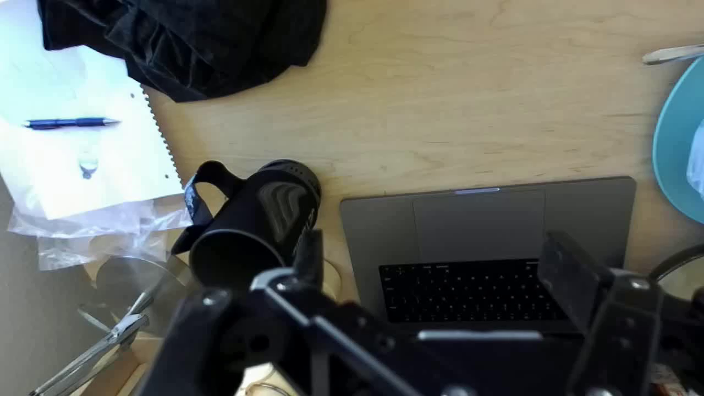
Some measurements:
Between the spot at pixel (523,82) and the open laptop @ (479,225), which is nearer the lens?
The spot at pixel (523,82).
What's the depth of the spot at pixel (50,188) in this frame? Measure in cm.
61.2 centimeters.
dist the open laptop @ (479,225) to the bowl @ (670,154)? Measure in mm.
222 millimeters.
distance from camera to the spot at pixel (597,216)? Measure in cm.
50.0 centimeters.
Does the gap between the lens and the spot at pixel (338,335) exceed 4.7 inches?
No.
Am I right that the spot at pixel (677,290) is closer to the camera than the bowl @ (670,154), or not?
No.
